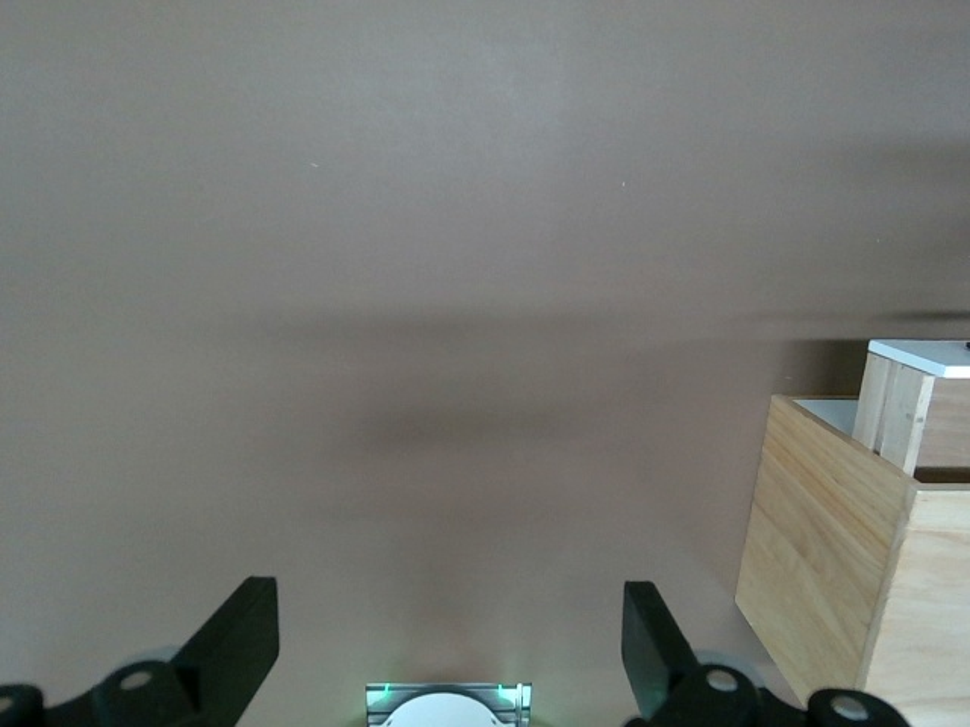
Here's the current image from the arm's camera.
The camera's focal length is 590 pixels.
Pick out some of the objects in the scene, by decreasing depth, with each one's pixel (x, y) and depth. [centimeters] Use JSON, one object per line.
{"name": "wooden box", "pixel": [855, 573], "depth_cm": 46.5}
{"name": "small wooden drawer", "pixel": [914, 409], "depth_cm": 42.0}

